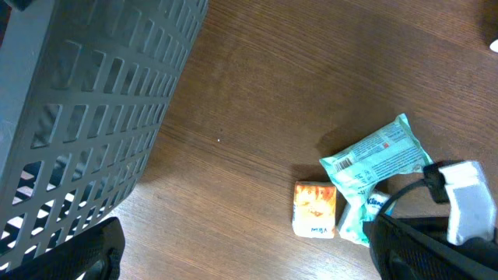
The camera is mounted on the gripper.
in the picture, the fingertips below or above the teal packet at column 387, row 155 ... below
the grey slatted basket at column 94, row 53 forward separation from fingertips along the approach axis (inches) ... 3.5
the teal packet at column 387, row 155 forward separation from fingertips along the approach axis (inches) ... 8.1
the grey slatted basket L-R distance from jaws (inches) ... left 3.7
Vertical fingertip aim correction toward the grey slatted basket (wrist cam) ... up
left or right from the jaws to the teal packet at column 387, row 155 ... right
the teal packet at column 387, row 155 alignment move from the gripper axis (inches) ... right 6.8; down 3.3
